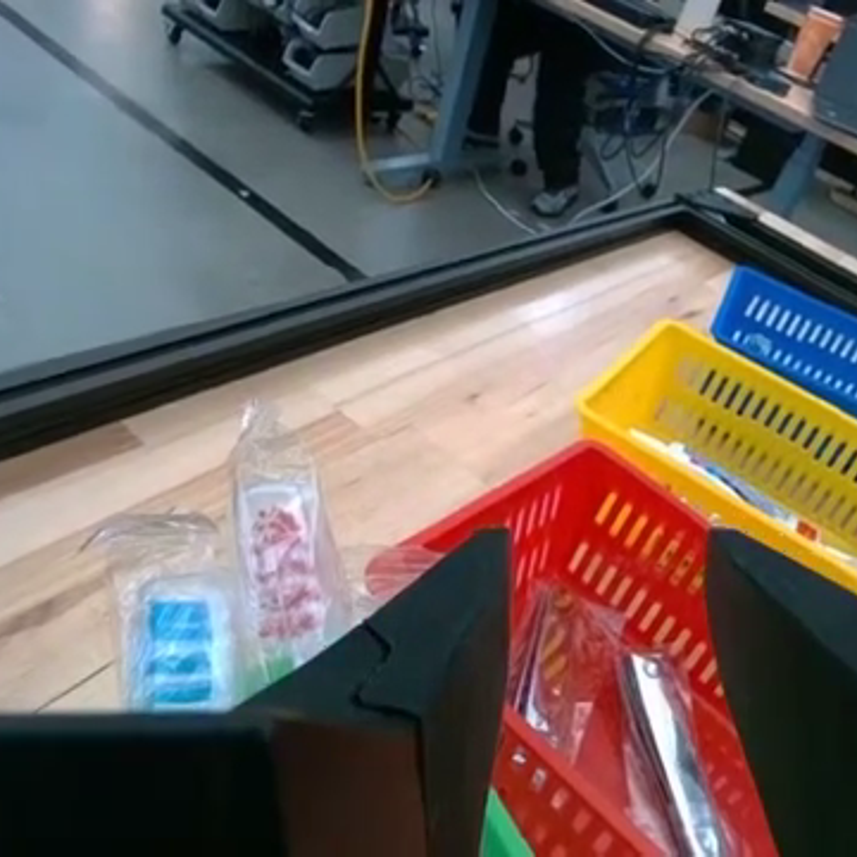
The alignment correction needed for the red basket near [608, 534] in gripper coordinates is 1 cm right and 8 cm down.
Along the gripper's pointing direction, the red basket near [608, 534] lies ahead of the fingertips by 16 cm.
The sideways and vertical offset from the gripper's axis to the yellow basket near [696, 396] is 7 cm right and 6 cm down.
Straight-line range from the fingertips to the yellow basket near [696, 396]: 29 cm.
